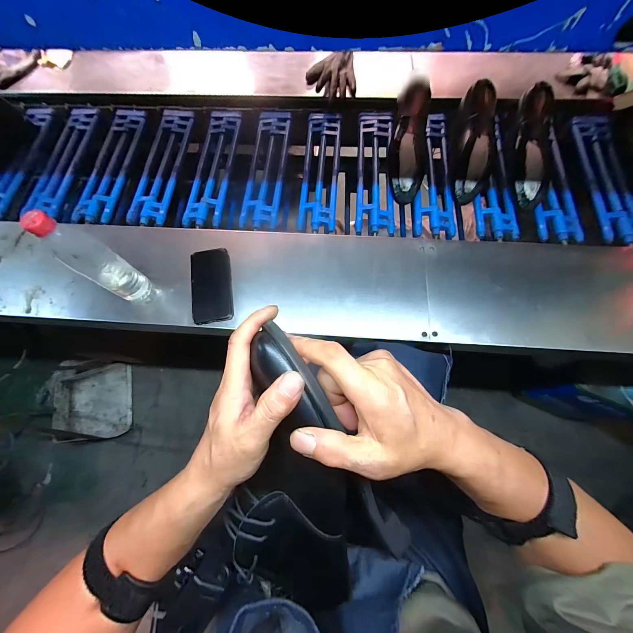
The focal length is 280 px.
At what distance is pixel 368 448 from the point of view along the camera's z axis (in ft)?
0.613

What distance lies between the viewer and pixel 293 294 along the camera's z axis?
57.5 centimetres

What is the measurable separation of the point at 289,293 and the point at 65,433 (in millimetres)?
1403

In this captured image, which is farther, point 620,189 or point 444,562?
point 620,189

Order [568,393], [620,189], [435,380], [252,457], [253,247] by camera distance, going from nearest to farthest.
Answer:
[252,457] → [435,380] → [253,247] → [620,189] → [568,393]

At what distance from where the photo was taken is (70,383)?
1350mm

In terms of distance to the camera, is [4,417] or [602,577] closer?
[602,577]

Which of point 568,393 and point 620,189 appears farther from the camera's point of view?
point 568,393

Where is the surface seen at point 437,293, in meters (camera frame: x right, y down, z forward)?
(0.249, -0.048, 0.566)

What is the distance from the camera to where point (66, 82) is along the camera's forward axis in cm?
92.2

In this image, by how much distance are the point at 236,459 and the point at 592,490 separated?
1.990m

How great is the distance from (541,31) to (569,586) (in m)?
0.480

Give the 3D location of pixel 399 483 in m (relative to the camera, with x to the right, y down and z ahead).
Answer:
(0.116, 0.235, 0.386)

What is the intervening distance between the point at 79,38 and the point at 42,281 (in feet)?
1.769

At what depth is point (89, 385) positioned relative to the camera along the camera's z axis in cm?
135.9

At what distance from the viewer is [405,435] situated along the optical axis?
7.37 inches

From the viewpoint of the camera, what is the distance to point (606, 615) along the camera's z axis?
0.629ft

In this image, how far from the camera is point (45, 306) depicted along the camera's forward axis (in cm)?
60.1

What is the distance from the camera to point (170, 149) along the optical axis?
804 mm

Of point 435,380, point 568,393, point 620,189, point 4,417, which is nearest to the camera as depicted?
point 435,380

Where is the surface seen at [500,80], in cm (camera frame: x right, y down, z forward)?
(56.9, -72.9, 84.9)

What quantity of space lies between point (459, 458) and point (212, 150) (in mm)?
924

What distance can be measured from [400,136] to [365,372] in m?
0.701
